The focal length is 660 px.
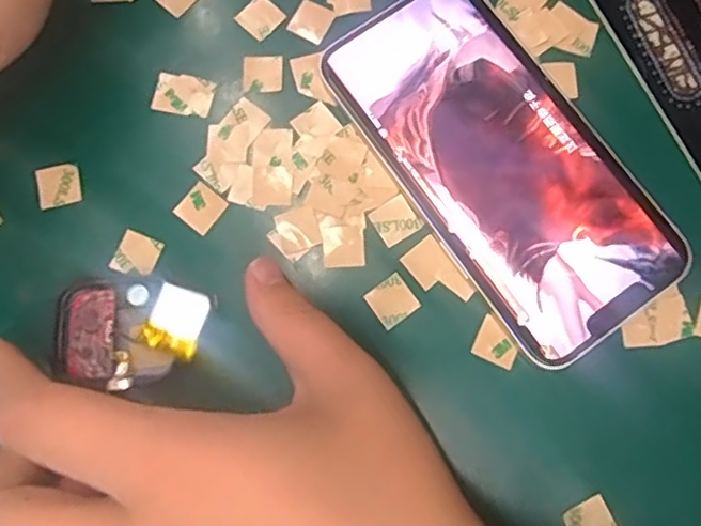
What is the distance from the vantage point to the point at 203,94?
0.832 ft

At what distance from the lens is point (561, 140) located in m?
0.235

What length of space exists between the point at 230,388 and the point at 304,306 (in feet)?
0.130

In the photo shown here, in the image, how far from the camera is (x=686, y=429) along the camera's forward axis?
0.229 metres

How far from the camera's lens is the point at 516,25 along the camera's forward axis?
25.1cm

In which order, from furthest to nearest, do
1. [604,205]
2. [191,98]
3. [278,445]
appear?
[191,98] → [604,205] → [278,445]

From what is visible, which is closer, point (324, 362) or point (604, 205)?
point (324, 362)

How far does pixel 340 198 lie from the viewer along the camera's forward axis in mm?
243

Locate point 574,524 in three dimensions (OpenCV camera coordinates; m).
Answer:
(0.076, 0.088, 0.224)

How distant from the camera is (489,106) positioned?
239 millimetres

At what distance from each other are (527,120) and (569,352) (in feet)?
0.279

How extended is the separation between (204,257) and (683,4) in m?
0.210

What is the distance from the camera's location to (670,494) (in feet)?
0.729

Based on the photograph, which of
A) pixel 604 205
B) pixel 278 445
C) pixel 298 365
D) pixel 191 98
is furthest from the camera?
pixel 191 98

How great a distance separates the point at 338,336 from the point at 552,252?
8.2 cm

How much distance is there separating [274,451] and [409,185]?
0.104m

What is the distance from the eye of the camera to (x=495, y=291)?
22.8cm

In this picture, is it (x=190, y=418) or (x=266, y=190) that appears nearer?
(x=190, y=418)

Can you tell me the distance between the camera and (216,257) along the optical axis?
0.243m

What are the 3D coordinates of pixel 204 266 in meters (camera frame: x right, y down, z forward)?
(-0.052, 0.001, 0.242)

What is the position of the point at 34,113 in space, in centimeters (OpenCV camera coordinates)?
(-12.3, -5.9, 26.1)

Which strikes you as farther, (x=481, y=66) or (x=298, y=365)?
(x=481, y=66)
